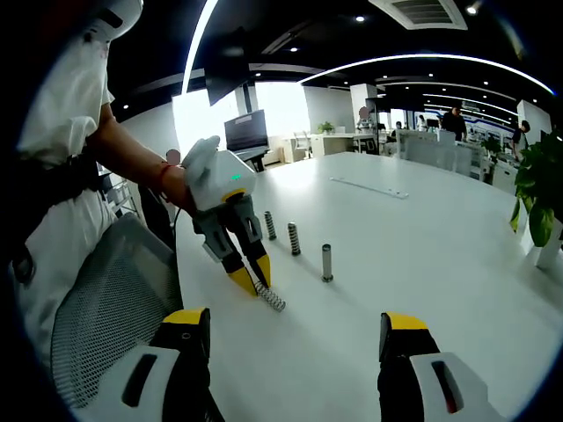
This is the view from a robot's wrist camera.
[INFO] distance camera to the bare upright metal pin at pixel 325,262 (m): 0.245
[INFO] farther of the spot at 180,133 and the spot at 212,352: spot at 180,133
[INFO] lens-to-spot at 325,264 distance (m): 0.247
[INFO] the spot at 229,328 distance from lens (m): 0.206
